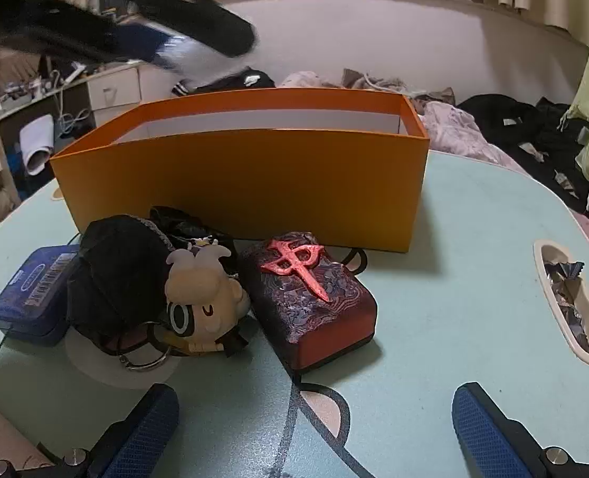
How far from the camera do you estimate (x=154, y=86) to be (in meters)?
1.267

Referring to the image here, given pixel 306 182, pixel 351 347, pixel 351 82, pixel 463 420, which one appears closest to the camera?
pixel 463 420

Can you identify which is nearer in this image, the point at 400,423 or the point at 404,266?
the point at 400,423

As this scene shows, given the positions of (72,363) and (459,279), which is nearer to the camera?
(72,363)

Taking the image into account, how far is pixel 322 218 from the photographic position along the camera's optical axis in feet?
0.607

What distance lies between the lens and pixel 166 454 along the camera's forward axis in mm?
97

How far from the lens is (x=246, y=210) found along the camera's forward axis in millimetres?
189

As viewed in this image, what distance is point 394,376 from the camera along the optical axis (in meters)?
0.125

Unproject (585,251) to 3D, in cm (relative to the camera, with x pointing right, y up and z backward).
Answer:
(23.1, 0.2, -18.6)

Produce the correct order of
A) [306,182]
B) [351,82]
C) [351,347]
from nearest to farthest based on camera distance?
[351,347] → [306,182] → [351,82]

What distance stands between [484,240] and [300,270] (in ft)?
0.508

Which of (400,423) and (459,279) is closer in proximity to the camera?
(400,423)

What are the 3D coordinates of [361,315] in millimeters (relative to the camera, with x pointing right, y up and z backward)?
(26, -29, -123)

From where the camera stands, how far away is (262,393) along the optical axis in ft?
0.397

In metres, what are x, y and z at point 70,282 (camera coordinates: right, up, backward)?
(-0.107, -0.016, -0.129)

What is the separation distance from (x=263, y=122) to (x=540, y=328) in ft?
0.897

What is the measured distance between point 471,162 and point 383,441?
0.322 meters

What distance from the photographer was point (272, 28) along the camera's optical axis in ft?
4.076

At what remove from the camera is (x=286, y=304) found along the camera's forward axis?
4.82 inches

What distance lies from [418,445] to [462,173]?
0.916 ft

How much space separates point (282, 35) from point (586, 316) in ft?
4.859

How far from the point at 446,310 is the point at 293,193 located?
0.340 feet

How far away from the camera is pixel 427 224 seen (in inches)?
8.77
